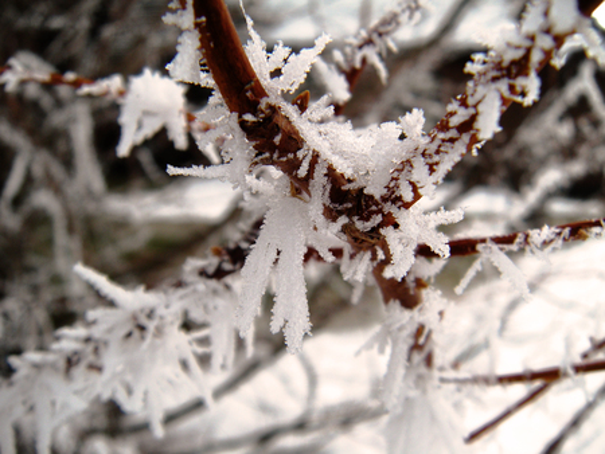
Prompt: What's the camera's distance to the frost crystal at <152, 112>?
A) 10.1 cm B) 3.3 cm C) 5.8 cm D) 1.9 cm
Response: A

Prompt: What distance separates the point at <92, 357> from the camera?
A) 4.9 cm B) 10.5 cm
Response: B

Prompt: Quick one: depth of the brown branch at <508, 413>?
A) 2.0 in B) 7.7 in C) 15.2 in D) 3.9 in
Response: D

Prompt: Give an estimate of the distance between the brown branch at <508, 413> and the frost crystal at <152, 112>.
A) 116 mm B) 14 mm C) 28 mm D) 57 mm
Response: A

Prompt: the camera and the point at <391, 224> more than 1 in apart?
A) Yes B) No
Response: A

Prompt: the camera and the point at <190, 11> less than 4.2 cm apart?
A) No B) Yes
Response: A

